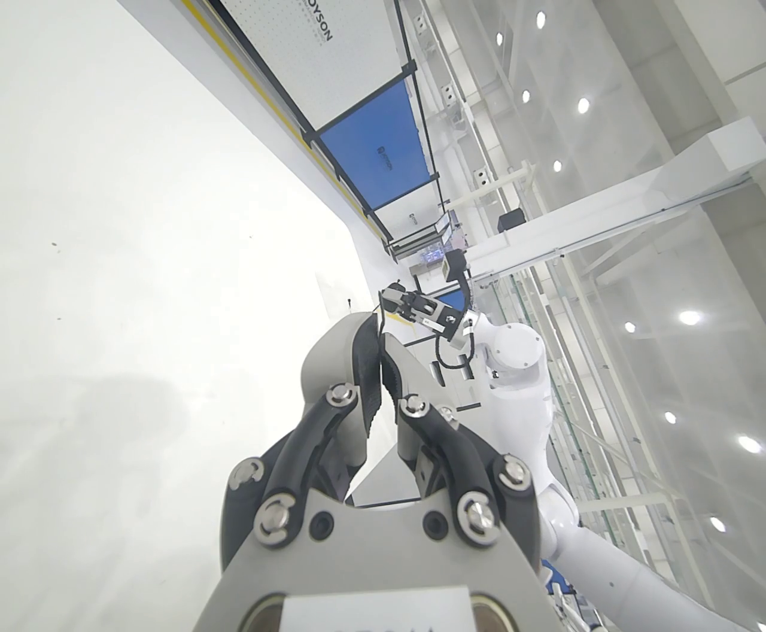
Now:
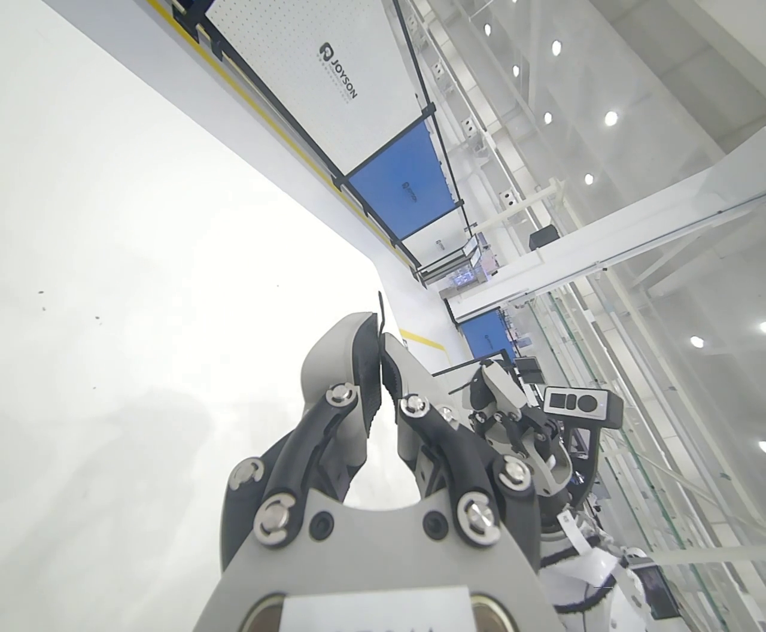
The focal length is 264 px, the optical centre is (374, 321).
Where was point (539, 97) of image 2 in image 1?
[519, 71]
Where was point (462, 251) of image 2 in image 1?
[434, 228]
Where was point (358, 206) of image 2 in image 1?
[330, 167]
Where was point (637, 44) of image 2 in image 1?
[615, 30]
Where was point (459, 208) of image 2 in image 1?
[434, 182]
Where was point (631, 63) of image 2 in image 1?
[608, 50]
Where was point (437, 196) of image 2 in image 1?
[413, 166]
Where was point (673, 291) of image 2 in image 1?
[616, 279]
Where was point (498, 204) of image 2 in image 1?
[472, 183]
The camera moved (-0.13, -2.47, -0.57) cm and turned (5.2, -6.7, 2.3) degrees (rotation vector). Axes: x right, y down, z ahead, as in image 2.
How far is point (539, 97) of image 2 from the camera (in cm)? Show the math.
Match in image 1: (519, 71)
Lens distortion: small
With the camera's turn undone = (519, 71) rotated by (-5.2, 6.7, -2.3) degrees = (538, 92)
Shift in y = 92 - 97 = -5 px, too small to triangulate
Depth by eye ≈ 354.8 cm
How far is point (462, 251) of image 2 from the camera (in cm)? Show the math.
Match in image 1: (434, 228)
Lens distortion: small
With the camera's turn undone = (434, 228) rotated by (-5.2, 6.7, -2.3) degrees = (462, 249)
Shift in y = 249 - 251 = -2 px, too small to triangulate
Depth by eye ≈ 335.8 cm
